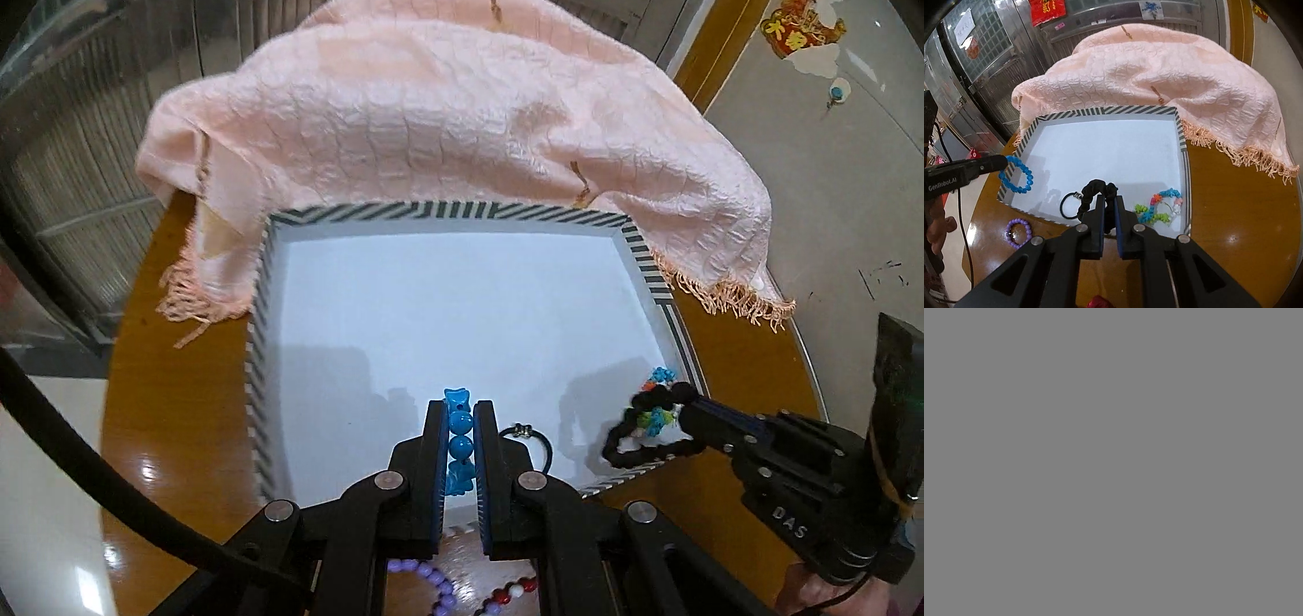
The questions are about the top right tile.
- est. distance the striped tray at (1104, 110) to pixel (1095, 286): 31.1 cm
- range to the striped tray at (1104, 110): 28.7 cm
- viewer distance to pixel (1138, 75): 27.6 cm
